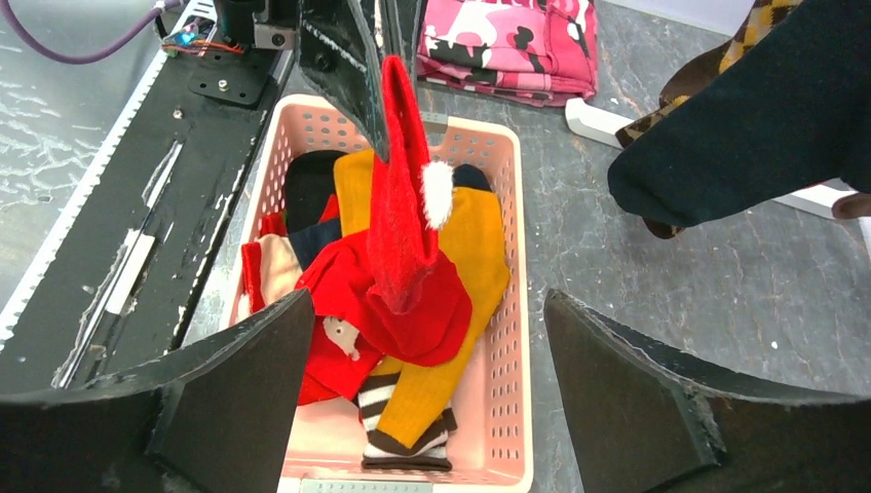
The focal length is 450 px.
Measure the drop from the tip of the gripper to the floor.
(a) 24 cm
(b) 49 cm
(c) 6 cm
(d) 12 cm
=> a
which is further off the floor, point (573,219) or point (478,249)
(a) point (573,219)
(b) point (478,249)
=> b
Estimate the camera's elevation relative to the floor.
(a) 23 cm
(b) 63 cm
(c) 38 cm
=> c
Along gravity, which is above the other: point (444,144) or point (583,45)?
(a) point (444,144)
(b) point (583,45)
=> a
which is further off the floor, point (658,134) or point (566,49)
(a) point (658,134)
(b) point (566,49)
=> a
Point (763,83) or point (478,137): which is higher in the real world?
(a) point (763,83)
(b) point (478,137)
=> a
